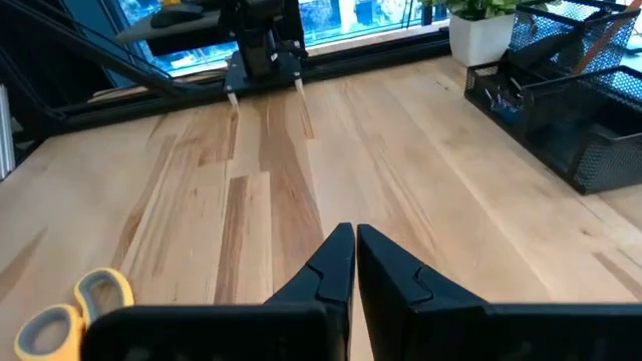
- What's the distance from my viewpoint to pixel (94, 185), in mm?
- 387 millimeters
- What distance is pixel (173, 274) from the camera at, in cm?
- 26 centimeters
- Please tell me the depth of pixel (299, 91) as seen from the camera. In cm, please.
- 51 centimeters
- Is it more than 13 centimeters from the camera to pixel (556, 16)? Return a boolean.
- true
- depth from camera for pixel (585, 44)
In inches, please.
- 12 inches
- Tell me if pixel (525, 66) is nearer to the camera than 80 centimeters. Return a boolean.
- true
